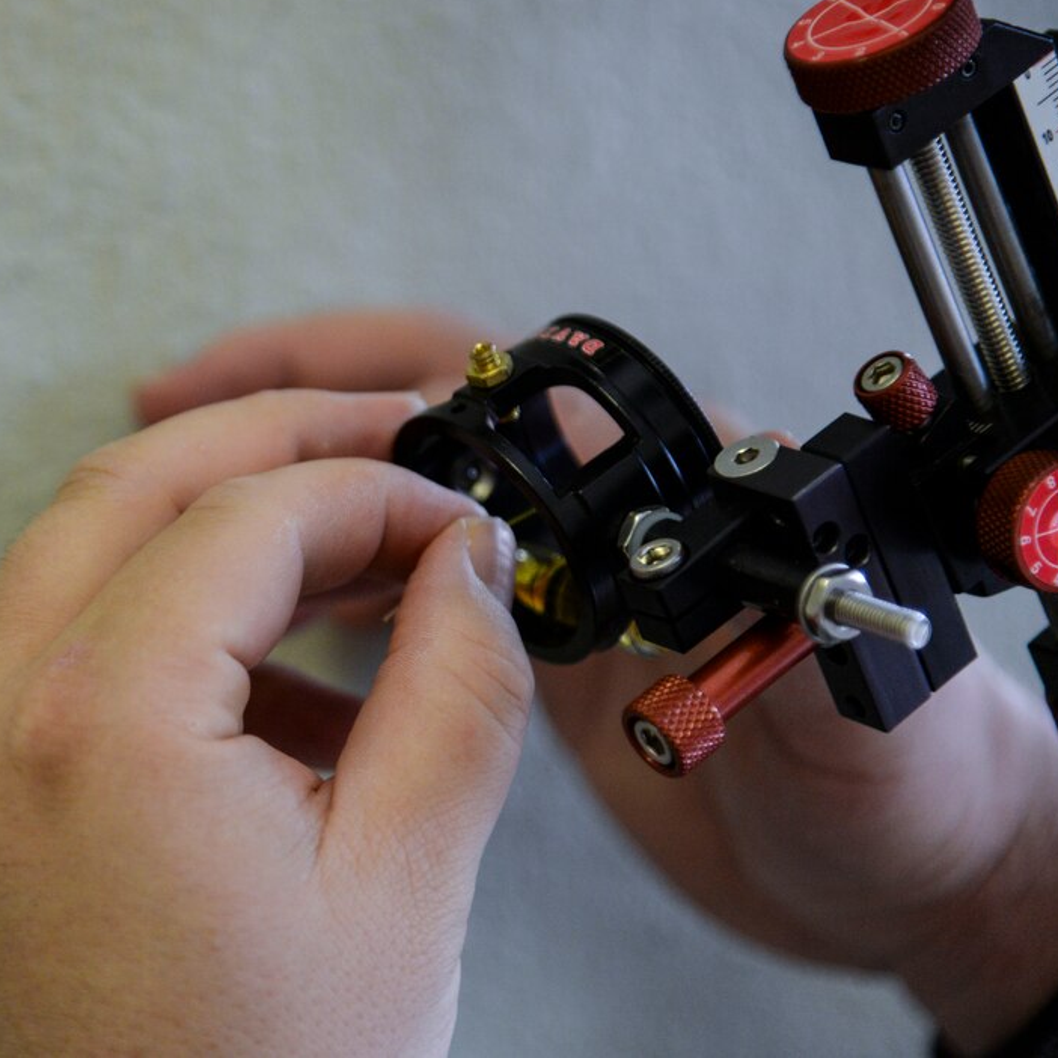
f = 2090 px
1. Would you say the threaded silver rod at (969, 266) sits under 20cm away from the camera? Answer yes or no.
No
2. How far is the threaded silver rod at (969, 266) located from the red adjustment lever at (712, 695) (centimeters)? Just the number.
7.1
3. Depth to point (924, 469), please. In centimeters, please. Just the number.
30.2
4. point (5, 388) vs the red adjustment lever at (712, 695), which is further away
point (5, 388)
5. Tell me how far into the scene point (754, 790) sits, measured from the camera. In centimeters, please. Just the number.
41.0
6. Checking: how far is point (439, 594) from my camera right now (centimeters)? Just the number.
31.4
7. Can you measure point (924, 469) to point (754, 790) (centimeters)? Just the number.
12.4
